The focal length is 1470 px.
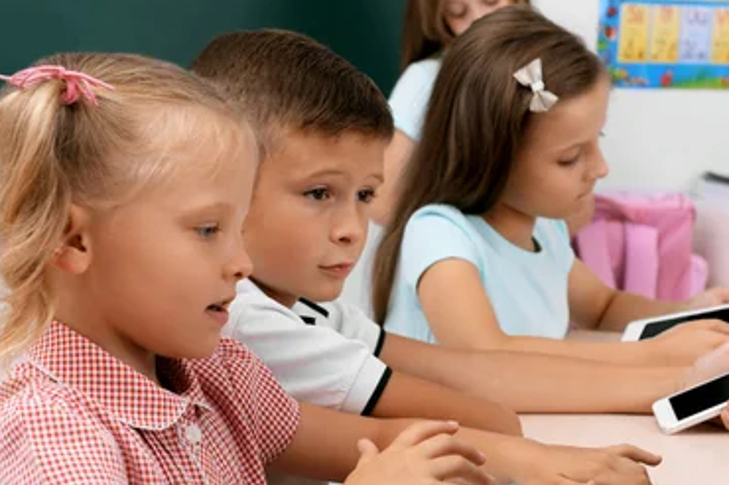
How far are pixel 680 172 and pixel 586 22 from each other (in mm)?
429

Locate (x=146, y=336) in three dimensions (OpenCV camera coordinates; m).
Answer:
(-0.16, 0.07, 1.06)

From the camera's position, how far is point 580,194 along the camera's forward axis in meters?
1.93

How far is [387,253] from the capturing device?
195cm

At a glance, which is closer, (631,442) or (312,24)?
(631,442)

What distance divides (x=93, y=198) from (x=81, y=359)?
11 centimetres

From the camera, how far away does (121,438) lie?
39.7 inches

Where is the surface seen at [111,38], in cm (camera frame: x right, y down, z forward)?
(-46, -37, 267)

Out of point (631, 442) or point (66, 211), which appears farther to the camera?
point (631, 442)

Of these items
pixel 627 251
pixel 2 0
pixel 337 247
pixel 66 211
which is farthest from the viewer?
pixel 627 251

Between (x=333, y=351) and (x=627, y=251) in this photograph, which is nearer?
(x=333, y=351)

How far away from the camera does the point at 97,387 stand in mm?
1018

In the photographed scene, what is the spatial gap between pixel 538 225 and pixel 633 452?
3.04 feet

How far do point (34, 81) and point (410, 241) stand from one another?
0.90m

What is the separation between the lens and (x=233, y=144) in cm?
107

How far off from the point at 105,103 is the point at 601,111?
1044 mm

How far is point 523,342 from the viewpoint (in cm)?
177

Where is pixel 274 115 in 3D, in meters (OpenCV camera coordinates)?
(-0.08, -0.12, 1.36)

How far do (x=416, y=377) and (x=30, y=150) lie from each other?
0.63 m

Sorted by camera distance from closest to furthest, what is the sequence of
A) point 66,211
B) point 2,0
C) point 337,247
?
point 66,211
point 337,247
point 2,0

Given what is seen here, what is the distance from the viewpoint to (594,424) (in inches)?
60.8

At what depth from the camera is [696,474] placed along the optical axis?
4.36 feet

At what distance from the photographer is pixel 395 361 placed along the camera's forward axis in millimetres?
1630
